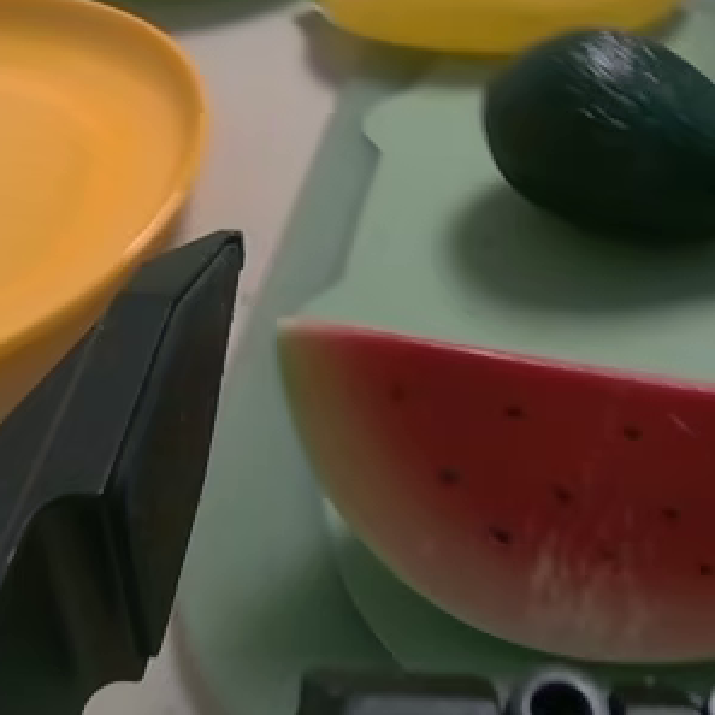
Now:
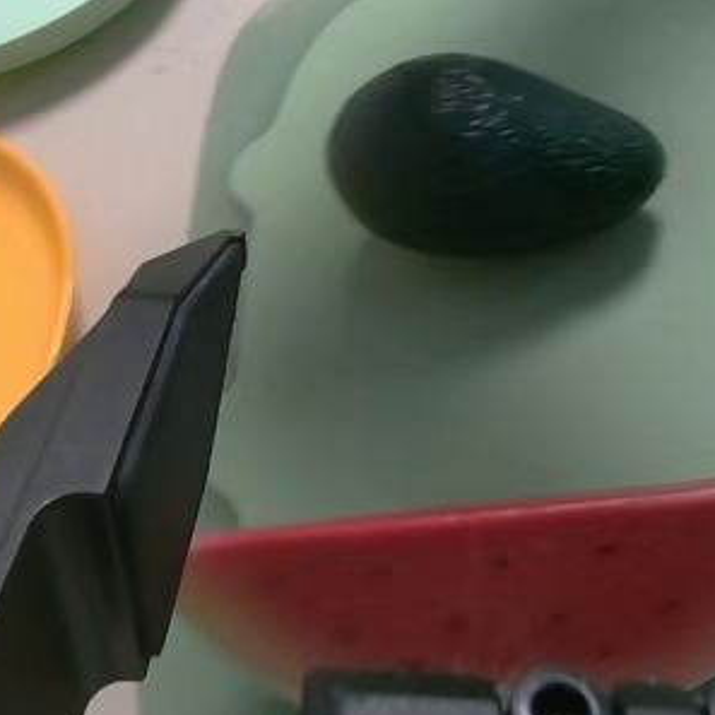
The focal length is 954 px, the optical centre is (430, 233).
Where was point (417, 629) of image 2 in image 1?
[521, 485]
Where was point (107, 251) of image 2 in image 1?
[232, 154]
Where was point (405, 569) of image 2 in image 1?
[534, 412]
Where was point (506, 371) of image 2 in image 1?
[606, 338]
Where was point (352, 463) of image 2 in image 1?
hidden
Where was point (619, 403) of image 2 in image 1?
out of view
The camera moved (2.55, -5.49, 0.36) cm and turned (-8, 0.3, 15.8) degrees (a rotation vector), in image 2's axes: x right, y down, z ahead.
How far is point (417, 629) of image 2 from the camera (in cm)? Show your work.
Same point in image 1: (521, 485)
Lens distortion: small
With the camera's turn undone = (521, 485) rotated by (8, -0.3, -15.8) degrees = (559, 316)
Disparity in y = 316 - 629 = -313 px
Pixels from centre = 316 - 233 = 83 px
Depth = (focal length * move down - pixels from centre * move ahead) / disparity = (954 * (-5.49) - 83 * 0.36) / (-313) = (-5237.46 - 29.88) / (-313) = -5267.34 / (-313) = 16.8 cm
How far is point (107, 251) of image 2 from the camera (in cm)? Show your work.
Same point in image 1: (232, 154)
Lens distortion: small
With the camera's turn undone = (232, 154) rotated by (8, -0.3, -15.8) degrees = (191, 78)
Disparity in y = 78 - 251 = -173 px
Pixels from centre = 78 - 233 = -155 px
Depth = (focal length * move down - pixels from centre * move ahead) / disparity = (954 * (-5.49) - (-155) * 0.36) / (-173) = (-5237.46 - (-55.8)) / (-173) = -5181.66 / (-173) = 30.0 cm
